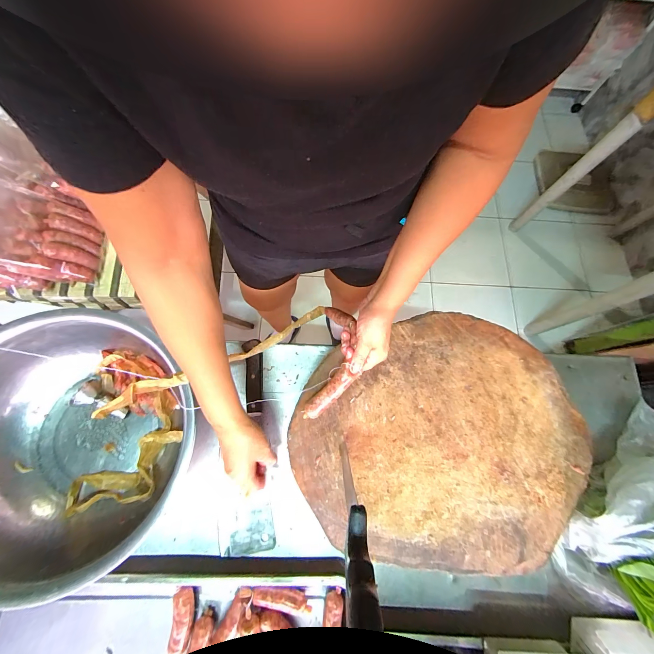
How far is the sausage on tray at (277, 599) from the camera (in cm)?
45.1
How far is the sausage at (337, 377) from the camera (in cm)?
47.3
